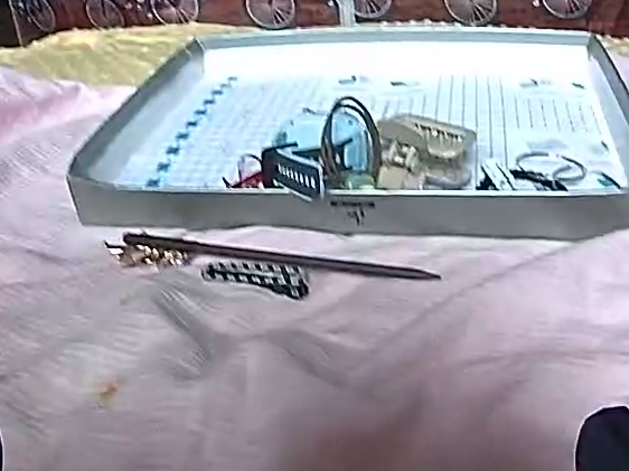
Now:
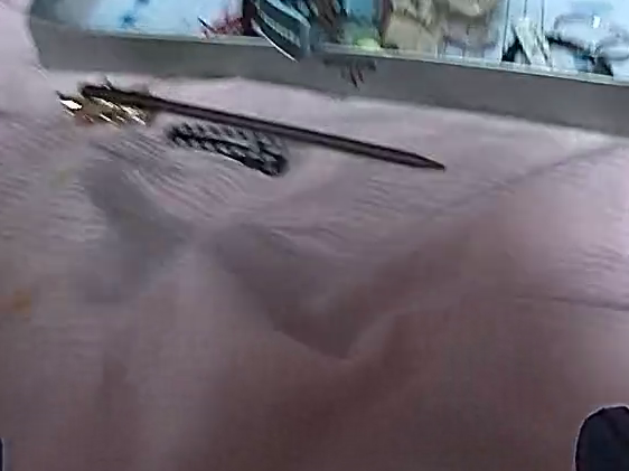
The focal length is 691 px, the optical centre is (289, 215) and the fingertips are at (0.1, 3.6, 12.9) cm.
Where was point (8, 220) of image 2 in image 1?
[82, 332]
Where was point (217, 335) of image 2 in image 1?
[280, 399]
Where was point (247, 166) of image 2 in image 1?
[276, 292]
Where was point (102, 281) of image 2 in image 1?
[181, 366]
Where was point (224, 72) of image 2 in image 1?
[246, 221]
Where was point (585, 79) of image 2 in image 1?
[546, 195]
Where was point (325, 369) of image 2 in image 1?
[365, 420]
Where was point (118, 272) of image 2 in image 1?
[193, 359]
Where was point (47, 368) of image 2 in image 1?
[142, 432]
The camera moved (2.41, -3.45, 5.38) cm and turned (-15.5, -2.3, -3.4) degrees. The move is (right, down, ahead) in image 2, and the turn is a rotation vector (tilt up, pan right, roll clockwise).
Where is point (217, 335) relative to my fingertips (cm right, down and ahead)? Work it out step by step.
Same point in image 1: (280, 399)
Lens distortion: small
Without the rotation = (280, 399) rotated by (15.5, 2.3, 3.4) degrees = (303, 208)
Shift in y = 208 − 335 = -127 px
Pixels from centre = 208 − 215 = -7 px
Depth = (focal length × move down − pixels from centre × move ahead) / shift = (691 × (-3.45) − (-7) × 5.38) / (-127) = (-2383.95 − (-37.66)) / (-127) = -2346.29 / (-127) = 18.5 cm
Right of the camera = (x − centre x) × depth / focal length = (217 − 289) × 18.5 / 691 = -1.9 cm
Down from the camera = (y − centre y) × depth / focal length = (335 − 215) × 18.5 / 691 = 3.2 cm
Offset = (right, down, depth) − fingertips = (-1.9, 3.2, 18.5) − (0.1, 3.6, 12.9) = (-2.0, -0.4, 5.6) cm
Is that point where the fingertips would close? no
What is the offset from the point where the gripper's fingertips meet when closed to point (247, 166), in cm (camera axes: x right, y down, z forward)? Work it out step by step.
Same point in image 1: (276, 292)
Lens distortion: small
Without the rotation = (276, 292) rotated by (15.5, 2.3, 3.4) degrees = (305, 104)
Shift in y = 104 − 166 = -62 px
Pixels from centre = 104 − 215 = -111 px
Depth = (focal length × move down − pixels from centre × move ahead) / shift = (691 × (-3.45) − (-111) × 5.38) / (-62) = (-2383.95 − (-597.18)) / (-62) = -1786.77 / (-62) = 28.8 cm
Right of the camera = (x − centre x) × depth / focal length = (247 − 289) × 28.8 / 691 = -1.8 cm
Down from the camera = (y − centre y) × depth / focal length = (166 − 215) × 28.8 / 691 = -2.0 cm
Offset = (right, down, depth) − fingertips = (-1.8, -2.0, 28.8) − (0.1, 3.6, 12.9) = (-1.9, -5.6, 15.9) cm
Is that point where the fingertips would close? no
